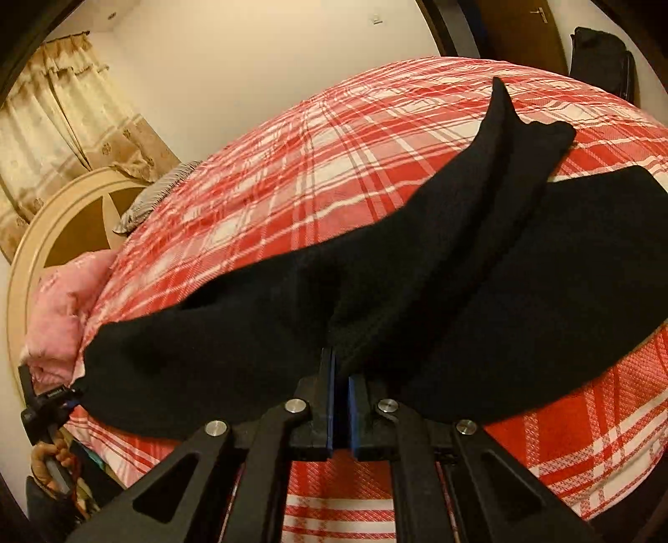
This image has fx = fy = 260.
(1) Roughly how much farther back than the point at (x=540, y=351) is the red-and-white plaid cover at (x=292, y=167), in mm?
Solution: Something like 262mm.
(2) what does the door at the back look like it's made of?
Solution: It looks like it's made of wood.
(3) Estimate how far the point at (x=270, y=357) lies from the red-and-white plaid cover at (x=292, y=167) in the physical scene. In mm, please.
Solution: They're about 300mm apart.
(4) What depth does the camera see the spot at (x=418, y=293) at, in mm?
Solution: Close to 117mm.
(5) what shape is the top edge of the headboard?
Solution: curved, like an arch
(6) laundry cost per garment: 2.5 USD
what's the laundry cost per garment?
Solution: It's 2.5 USD per garment.
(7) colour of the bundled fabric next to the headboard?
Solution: pink
